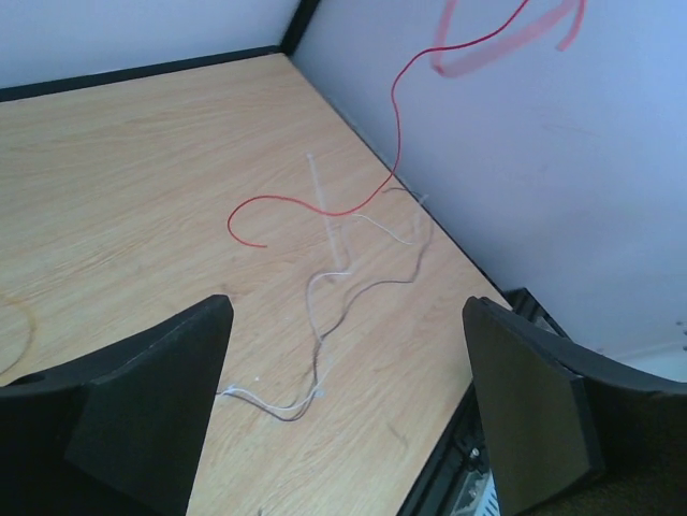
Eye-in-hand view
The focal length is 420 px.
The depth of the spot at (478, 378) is 125 mm.
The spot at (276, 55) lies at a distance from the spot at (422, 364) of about 660 mm.
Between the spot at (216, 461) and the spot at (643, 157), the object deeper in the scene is the spot at (643, 157).
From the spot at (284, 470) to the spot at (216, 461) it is 78 mm.
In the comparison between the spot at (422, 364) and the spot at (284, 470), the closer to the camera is the spot at (284, 470).
